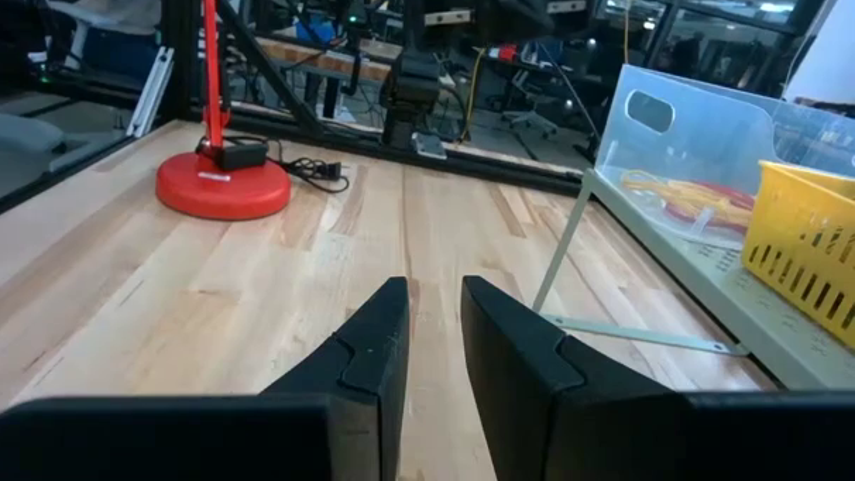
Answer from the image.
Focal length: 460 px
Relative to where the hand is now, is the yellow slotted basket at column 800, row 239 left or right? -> right
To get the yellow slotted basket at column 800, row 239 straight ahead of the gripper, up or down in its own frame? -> down
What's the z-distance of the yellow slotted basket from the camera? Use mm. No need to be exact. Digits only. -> 233
